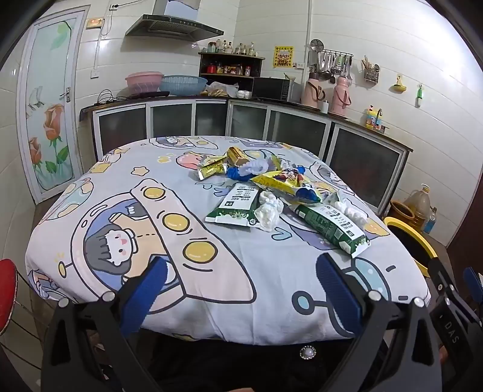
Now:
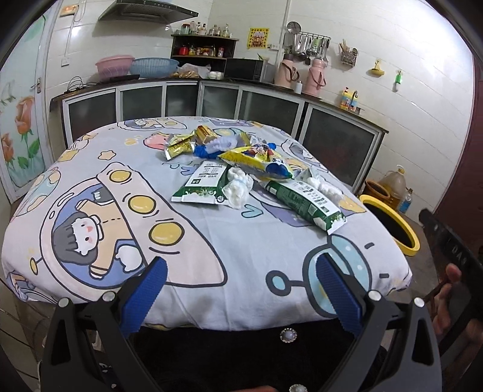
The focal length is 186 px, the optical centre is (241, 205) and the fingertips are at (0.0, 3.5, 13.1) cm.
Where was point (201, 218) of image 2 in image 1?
[233, 239]
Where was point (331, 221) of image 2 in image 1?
[355, 245]
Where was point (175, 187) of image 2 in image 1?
[209, 207]
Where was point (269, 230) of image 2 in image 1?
[297, 253]
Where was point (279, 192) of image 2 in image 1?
[308, 216]
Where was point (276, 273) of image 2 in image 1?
[301, 293]
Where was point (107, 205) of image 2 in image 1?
[141, 220]
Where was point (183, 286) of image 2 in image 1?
[215, 301]
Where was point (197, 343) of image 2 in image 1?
[217, 354]
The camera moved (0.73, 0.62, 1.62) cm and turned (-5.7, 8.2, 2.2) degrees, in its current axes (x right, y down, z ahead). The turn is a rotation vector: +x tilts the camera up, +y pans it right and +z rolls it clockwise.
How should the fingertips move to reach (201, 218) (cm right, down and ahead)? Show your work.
Match in image 1: (233, 239)
Lens distortion: small
With the camera's turn undone = (233, 239) rotated by (5.7, -8.2, -2.2) degrees = (207, 221)
Shift in x = 207 - 201 = 6 px, too small to triangulate
Estimated depth: about 25.8 cm
Right of the camera: about -5.7 cm
Down from the camera: about 1.9 cm
Offset = (right, down, depth) - fingertips = (-5.7, 1.9, 25.8) - (0.0, 3.5, 13.1) = (-5.7, -1.6, 12.7) cm
Between the fingers? no
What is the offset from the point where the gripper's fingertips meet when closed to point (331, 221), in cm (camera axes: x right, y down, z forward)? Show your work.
Match in image 1: (355, 245)
Lens distortion: too large to triangulate
Estimated depth: about 26.9 cm
Right of the camera: about 14.2 cm
Down from the camera: about 2.6 cm
Offset = (right, down, depth) - fingertips = (14.2, 2.6, 26.9) - (0.0, 3.5, 13.1) = (14.2, -0.9, 13.8) cm
Between the fingers? no
